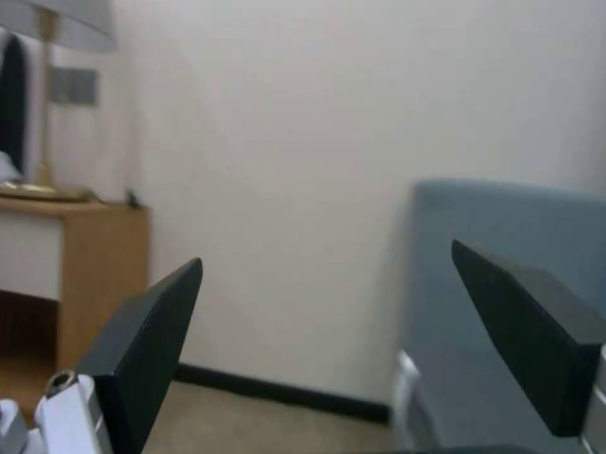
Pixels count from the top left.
Prompt: Check whether the distance from the camera to the pale wall near (304, 156) is below 120 centimetres. (Y/N)
Response: Y

Prompt: Say the depth of point (167, 91). No need to be exact. Spell it out.
Response: One hundred one centimetres

Prompt: For this image, determine the depth of point (355, 263). No need to be exact. Spell it out.
Response: Ninety-six centimetres

Prompt: Estimate the distance between the camera and point (282, 377). No need to be exact. Spell it out.
Response: One hundred one centimetres

Prompt: What is the depth value of point (14, 111)? No need to be exact. Spell it out.
Response: One hundred four centimetres

Prompt: How far does point (87, 49) lie from the point of view of this shot? No need to be exact. Spell it out.
Response: Ninety-two centimetres

Prompt: How far does the camera sit from point (289, 335)? No need to be exact. Spell it out.
Response: One hundred centimetres

